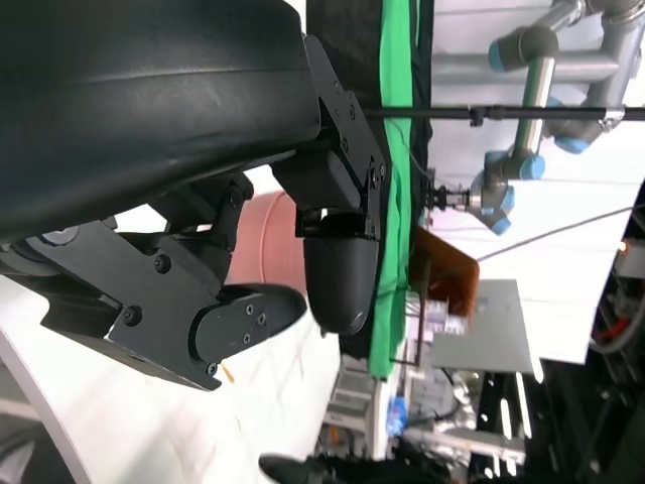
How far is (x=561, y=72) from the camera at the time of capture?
1.487m

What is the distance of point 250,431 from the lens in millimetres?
491

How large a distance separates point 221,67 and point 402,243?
1083 millimetres

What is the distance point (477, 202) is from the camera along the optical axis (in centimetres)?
136.4

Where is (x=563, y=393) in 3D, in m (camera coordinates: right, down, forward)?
(2.449, 1.576, 4.104)

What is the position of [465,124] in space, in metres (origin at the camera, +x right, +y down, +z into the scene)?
(0.672, -0.576, 1.949)

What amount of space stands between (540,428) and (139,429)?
5.154m

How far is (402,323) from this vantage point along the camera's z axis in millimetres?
1298

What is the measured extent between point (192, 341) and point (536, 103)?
1.461 meters

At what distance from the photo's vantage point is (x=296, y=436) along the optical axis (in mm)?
677

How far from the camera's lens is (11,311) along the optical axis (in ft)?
0.651

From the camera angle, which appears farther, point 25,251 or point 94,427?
point 94,427

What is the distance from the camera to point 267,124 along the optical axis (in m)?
0.082

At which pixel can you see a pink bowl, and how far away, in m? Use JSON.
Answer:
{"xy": [269, 242], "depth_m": 0.360}

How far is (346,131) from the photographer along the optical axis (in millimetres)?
120

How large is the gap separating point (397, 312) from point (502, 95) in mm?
1366

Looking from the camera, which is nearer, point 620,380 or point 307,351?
point 307,351
